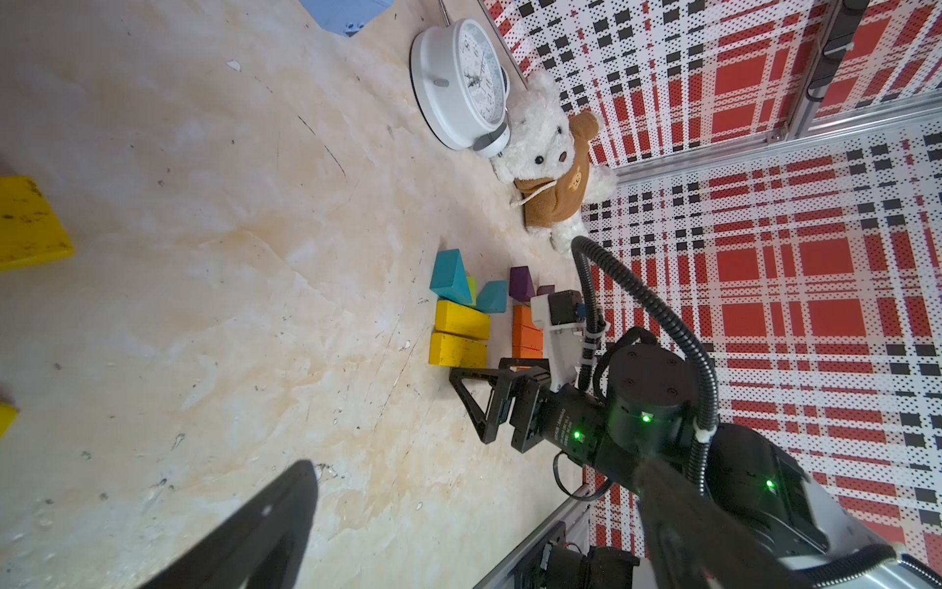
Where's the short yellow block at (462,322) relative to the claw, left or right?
From what I can see, left.
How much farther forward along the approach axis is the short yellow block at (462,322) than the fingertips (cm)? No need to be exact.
Looks like 25 centimetres.
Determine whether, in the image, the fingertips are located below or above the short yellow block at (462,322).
In the image, the fingertips are below the short yellow block at (462,322).
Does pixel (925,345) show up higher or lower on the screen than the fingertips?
In the camera image, pixel (925,345) appears higher than the fingertips.
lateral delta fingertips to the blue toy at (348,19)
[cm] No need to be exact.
Maybe 9 centimetres left.
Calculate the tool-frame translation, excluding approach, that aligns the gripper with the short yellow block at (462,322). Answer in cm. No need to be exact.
The gripper should go 1 centimetre left and 10 centimetres down.
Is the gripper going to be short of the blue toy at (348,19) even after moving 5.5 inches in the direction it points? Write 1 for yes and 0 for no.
1
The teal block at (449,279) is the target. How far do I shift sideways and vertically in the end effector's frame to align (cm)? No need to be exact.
The alignment correction needed for the teal block at (449,279) in the gripper frame is 3 centimetres left and 5 centimetres down.
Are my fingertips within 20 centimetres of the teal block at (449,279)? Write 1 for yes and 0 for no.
0
